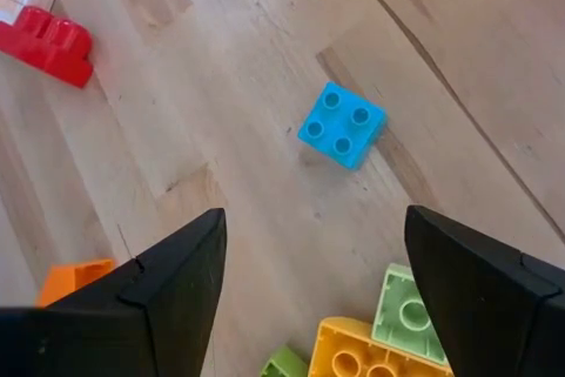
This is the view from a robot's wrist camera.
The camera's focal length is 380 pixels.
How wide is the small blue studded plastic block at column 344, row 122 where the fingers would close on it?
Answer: about 1.3 in
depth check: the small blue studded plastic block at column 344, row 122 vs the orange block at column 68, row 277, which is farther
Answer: the orange block
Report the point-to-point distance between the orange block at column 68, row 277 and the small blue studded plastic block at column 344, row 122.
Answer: about 7.2 in
